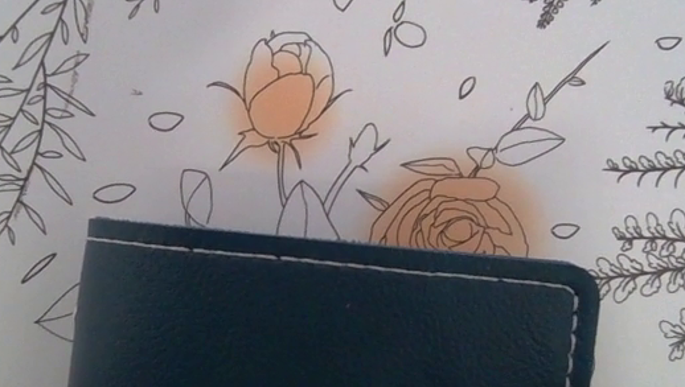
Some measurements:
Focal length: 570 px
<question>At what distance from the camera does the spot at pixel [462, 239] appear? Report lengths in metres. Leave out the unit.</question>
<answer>0.099</answer>
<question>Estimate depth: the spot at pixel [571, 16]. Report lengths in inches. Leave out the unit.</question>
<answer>4.1</answer>
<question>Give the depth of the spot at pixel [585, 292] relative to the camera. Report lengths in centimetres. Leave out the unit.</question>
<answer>8.1</answer>
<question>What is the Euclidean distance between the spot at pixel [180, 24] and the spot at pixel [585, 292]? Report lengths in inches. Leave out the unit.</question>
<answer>3.1</answer>
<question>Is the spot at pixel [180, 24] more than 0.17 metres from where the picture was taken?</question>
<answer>no</answer>
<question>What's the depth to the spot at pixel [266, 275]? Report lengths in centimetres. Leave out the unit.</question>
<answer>8.1</answer>
